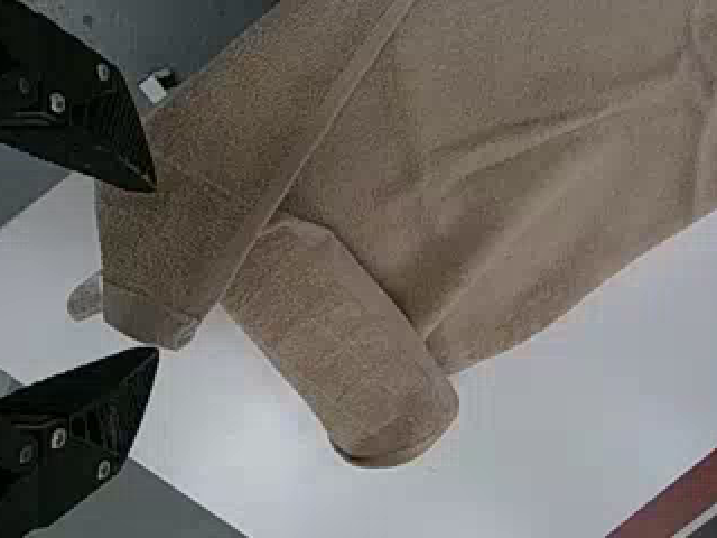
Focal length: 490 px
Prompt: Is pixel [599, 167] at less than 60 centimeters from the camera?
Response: yes

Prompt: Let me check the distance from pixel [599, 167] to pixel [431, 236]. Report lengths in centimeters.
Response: 12.5 centimeters or so.

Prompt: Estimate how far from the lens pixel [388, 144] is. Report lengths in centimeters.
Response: It's roughly 27.4 centimeters from the lens.

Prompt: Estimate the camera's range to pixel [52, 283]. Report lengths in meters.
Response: That's 0.243 meters.

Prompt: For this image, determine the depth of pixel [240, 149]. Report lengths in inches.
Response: Pixel [240, 149] sits about 8.6 inches away.

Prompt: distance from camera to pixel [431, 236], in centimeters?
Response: The camera is 30.1 centimeters from pixel [431, 236].

